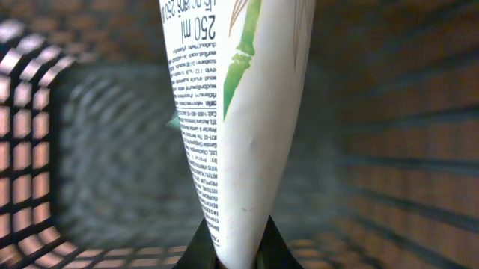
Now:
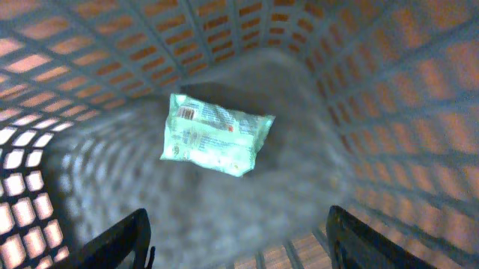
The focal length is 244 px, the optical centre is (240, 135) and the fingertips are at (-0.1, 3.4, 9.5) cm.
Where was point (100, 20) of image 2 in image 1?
out of view
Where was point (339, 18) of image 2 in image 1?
[398, 55]
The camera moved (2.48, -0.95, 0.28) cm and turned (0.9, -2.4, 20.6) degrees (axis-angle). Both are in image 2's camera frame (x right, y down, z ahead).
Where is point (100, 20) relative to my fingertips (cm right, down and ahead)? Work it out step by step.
Match in image 1: out of view, so can't triangulate
Estimated depth ~ 17.0 cm
Right of the camera ~ -9.9 cm
Down from the camera ~ -8.1 cm
Offset = (right, down, depth) - fingertips = (-9.9, -8.1, 17.0) - (-0.1, 3.4, 9.5) = (-9.8, -11.5, 7.5) cm
Would closing now pinch that exact spot? no
